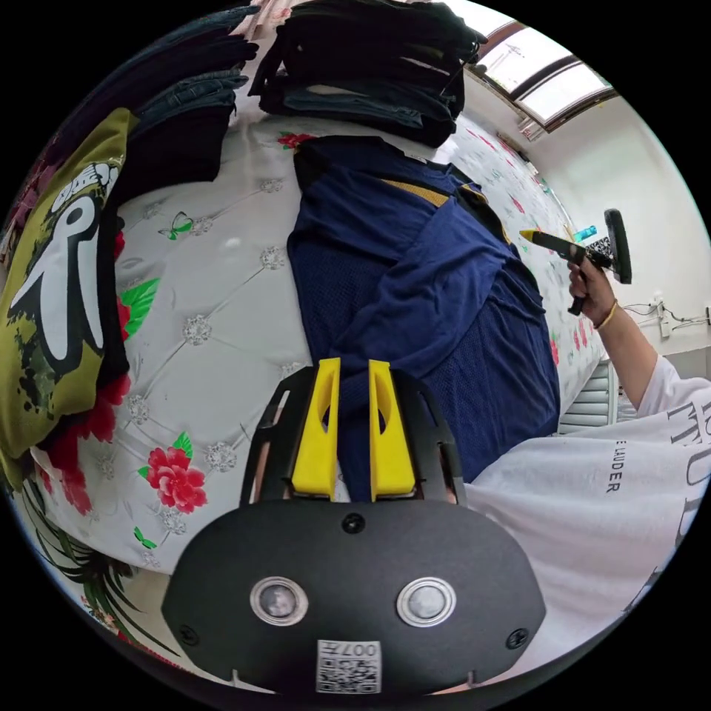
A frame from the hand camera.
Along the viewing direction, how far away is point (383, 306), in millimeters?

214 millimeters

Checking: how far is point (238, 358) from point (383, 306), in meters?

0.155 meters

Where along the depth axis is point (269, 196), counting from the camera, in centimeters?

20.1 centimeters

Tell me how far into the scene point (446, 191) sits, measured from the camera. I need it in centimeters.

29.0 centimeters

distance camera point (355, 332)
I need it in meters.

0.207 meters

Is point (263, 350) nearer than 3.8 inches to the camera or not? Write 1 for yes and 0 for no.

0

